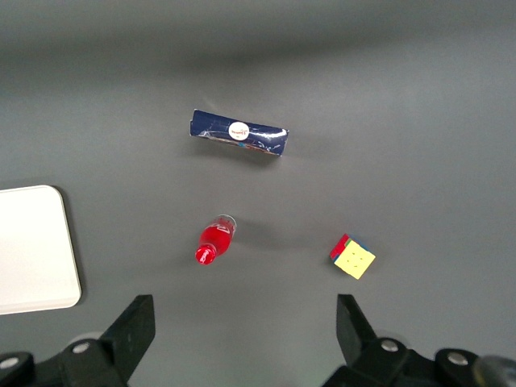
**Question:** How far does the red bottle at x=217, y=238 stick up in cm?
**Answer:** 18.6 centimeters

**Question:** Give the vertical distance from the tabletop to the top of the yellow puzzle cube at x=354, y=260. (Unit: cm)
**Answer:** 5.6 centimeters

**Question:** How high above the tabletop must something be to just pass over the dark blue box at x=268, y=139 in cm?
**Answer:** 12.8 centimeters

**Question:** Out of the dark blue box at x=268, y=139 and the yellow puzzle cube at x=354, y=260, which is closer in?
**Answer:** the dark blue box

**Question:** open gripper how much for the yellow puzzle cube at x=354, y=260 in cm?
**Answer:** 5.9 centimeters

